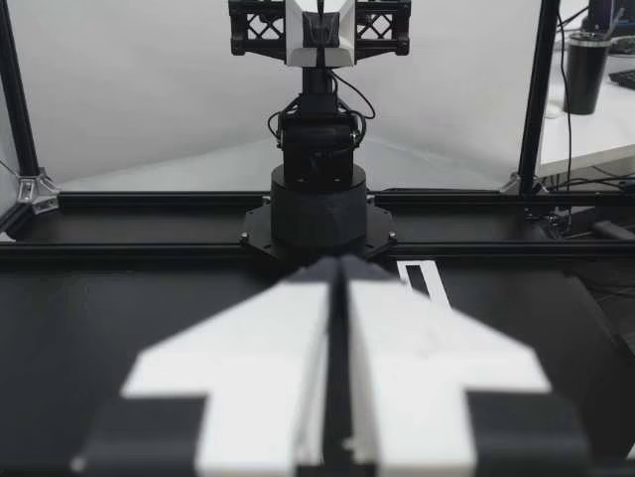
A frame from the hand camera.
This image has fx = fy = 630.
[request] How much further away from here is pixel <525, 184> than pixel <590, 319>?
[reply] Pixel <525, 184> sits 26.8 cm further back.
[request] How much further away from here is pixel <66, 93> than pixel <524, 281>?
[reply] Pixel <66, 93> sits 18.2 cm further back.
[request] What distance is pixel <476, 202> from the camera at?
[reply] Close to 86.0 cm.
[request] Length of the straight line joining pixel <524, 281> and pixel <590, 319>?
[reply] Approximately 8.5 cm.
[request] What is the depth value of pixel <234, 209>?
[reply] Roughly 85.4 cm.
